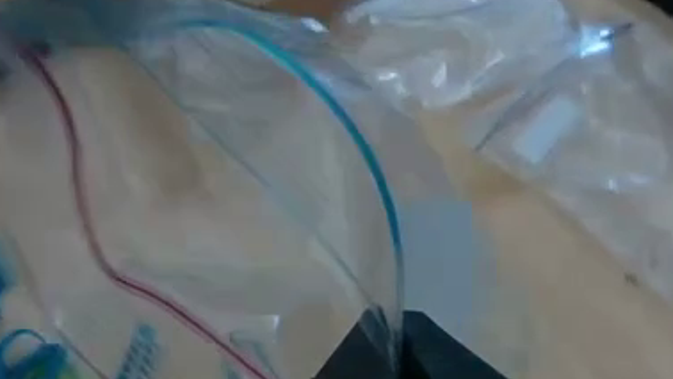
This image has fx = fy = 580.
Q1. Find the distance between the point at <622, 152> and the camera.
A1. 351 mm.

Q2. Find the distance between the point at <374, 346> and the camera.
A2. 86 mm.

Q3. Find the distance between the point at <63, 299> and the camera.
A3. 363 mm.

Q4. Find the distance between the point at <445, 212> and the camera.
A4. 352 mm.

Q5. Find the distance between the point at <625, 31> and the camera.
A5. 412 mm.

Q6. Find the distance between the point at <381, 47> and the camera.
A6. 448 mm.

